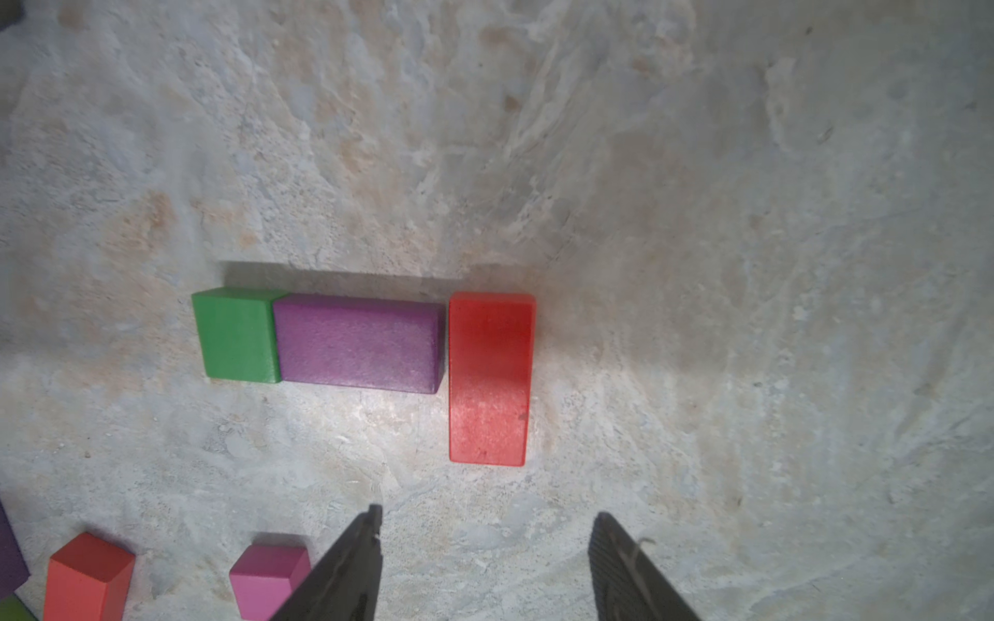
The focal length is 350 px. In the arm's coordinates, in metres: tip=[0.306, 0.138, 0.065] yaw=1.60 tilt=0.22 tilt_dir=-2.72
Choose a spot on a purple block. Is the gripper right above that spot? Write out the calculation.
Purple block: pixel (347, 341)
Spot straight below the gripper: (494, 443)
Offset right in the image ≈ -0.054 m
Offset up in the image ≈ 0.036 m
Image right, in the arm's axes = (cos(yaw), sin(yaw)) = (cos(1.60), sin(1.60)) = (-0.029, 1.000)
Image up, in the arm's axes = (-sin(yaw), cos(yaw)) = (-1.000, -0.029)
Move = offset right × image right + offset up × image up = -0.054 × (-0.029, 1.000) + 0.036 × (-1.000, -0.029) = (-0.034, -0.055) m
Goal = tip + move = (0.306, 0.138) + (-0.034, -0.055) = (0.272, 0.083) m
Length of the move = √((-0.034)² + (-0.055)²) = 0.065 m
Lined up (within 0.02 m)? 0.065 ≥ 0.02, so no
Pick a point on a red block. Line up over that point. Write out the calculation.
Red block: pixel (492, 320)
Spot straight below the gripper: (494, 443)
Offset right in the image ≈ -0.002 m
Offset up in the image ≈ 0.045 m
Image right, in the arm's axes = (cos(yaw), sin(yaw)) = (cos(1.60), sin(1.60)) = (-0.029, 1.000)
Image up, in the arm's axes = (-sin(yaw), cos(yaw)) = (-1.000, -0.029)
Move = offset right × image right + offset up × image up = -0.002 × (-0.029, 1.000) + 0.045 × (-1.000, -0.029) = (-0.045, -0.003) m
Goal = tip + move = (0.306, 0.138) + (-0.045, -0.003) = (0.261, 0.135) m
Length of the move = √((-0.045)² + (-0.003)²) = 0.045 m
Already lined up (within 0.02 m)? 0.045 ≥ 0.02, so no
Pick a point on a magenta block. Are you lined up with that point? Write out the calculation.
Magenta block: pixel (271, 570)
Spot straight below the gripper: (494, 443)
Offset right in the image ≈ -0.105 m
Offset up in the image ≈ -0.072 m
Image right, in the arm's axes = (cos(yaw), sin(yaw)) = (cos(1.60), sin(1.60)) = (-0.029, 1.000)
Image up, in the arm's axes = (-sin(yaw), cos(yaw)) = (-1.000, -0.029)
Move = offset right × image right + offset up × image up = -0.105 × (-0.029, 1.000) + (-0.072) × (-1.000, -0.029) = (0.075, -0.103) m
Goal = tip + move = (0.306, 0.138) + (0.075, -0.103) = (0.381, 0.035) m
Length of the move = √(0.075² + (-0.103)²) = 0.127 m
Lined up (within 0.02 m)? 0.127 ≥ 0.02, so no
